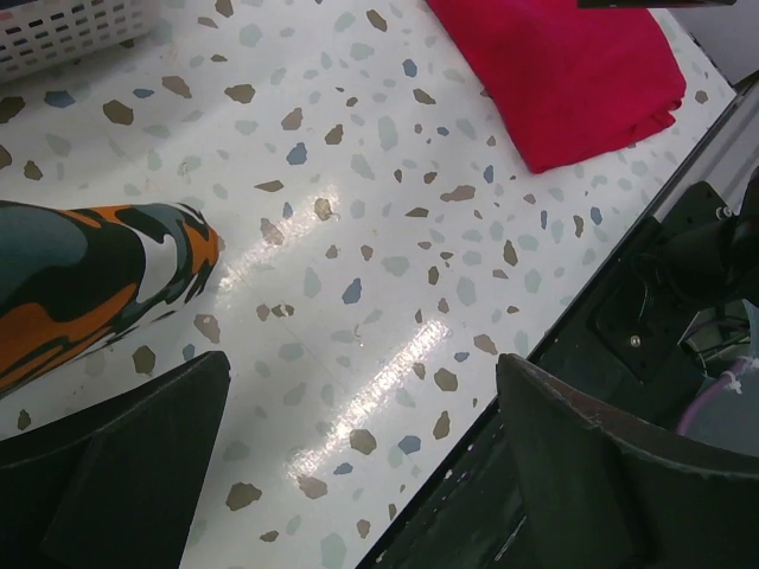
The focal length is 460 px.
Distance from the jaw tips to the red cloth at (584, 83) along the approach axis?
about 302 millimetres
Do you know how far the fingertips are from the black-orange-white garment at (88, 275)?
about 82 millimetres
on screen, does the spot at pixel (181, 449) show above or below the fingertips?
below
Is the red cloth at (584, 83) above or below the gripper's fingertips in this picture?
above
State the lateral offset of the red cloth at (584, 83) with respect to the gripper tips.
right by 176 millimetres
